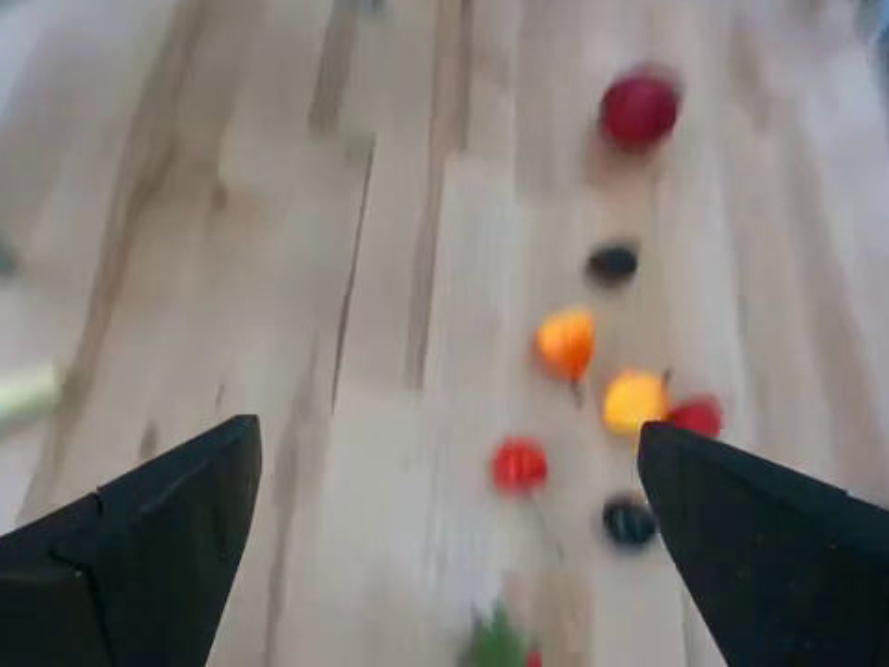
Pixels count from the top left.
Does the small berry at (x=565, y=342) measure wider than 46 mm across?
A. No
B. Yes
A
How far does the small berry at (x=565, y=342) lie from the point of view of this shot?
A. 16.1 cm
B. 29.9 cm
B
